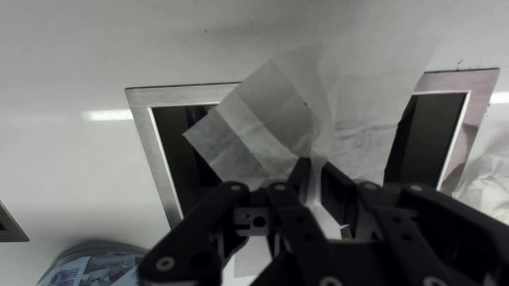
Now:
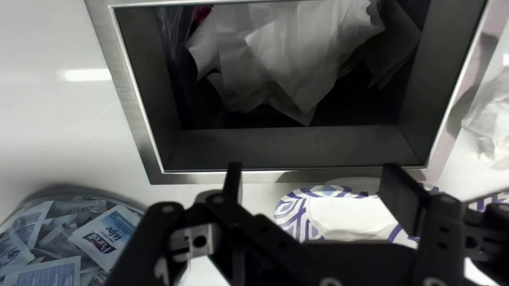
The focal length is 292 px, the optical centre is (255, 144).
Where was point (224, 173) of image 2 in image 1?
hidden
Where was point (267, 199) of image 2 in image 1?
hidden
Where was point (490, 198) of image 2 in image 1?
hidden
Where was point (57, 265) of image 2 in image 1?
out of view
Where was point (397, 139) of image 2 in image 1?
hidden
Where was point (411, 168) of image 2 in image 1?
hidden
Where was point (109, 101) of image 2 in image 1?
[143, 174]
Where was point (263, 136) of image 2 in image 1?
hidden
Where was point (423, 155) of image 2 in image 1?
hidden
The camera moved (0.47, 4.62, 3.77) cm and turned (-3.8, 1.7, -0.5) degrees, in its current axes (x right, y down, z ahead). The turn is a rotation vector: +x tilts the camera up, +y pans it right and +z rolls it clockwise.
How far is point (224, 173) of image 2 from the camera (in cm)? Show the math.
Same point in image 1: hidden, so can't triangulate
Estimated depth ~ 28.7 cm
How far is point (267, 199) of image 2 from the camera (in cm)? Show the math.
Same point in image 1: hidden, so can't triangulate
Estimated depth ~ 31.7 cm
